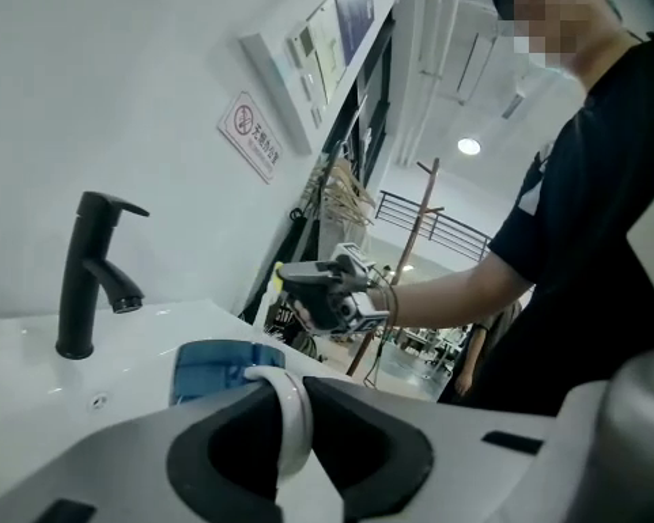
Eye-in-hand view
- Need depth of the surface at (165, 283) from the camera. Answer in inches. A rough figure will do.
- The estimated depth of the surface at (165, 283) from the camera is 13 in.
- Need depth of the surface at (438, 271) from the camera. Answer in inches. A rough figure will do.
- The estimated depth of the surface at (438, 271) from the camera is 186 in.
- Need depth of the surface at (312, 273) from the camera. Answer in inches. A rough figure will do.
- The estimated depth of the surface at (312, 273) from the camera is 12 in.
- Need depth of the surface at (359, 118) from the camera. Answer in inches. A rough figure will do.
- The estimated depth of the surface at (359, 118) from the camera is 76 in.
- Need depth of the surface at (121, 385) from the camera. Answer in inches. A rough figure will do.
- The estimated depth of the surface at (121, 385) from the camera is 5 in.
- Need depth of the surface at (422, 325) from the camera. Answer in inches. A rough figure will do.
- The estimated depth of the surface at (422, 325) from the camera is 15 in.
